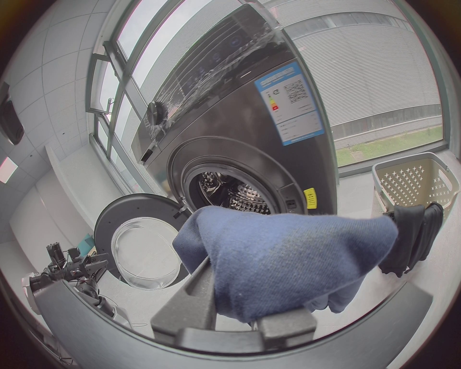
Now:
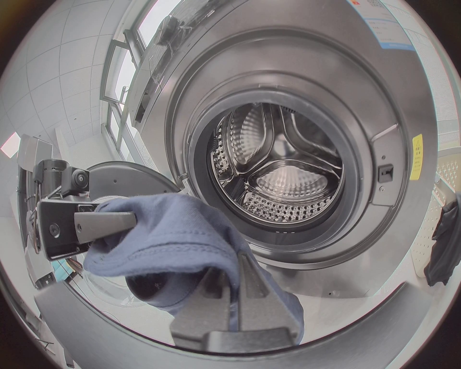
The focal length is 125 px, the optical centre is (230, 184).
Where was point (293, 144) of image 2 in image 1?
hidden
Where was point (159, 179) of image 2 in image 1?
[168, 202]
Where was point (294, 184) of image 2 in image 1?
hidden
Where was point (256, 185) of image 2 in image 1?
[237, 191]
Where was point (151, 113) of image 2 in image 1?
[155, 161]
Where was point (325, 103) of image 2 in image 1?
[250, 174]
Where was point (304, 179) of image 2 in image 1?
hidden
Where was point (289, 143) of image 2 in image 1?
hidden
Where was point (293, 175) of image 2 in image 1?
hidden
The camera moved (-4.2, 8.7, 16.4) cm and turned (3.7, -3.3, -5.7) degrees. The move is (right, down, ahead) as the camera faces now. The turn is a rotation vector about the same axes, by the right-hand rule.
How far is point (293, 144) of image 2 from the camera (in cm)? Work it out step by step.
Match in image 1: hidden, so can't triangulate
Depth by eye: about 39.2 cm
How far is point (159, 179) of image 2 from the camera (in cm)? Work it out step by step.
Match in image 1: (168, 202)
Lens distortion: too large to triangulate
Depth by eye: about 28.4 cm
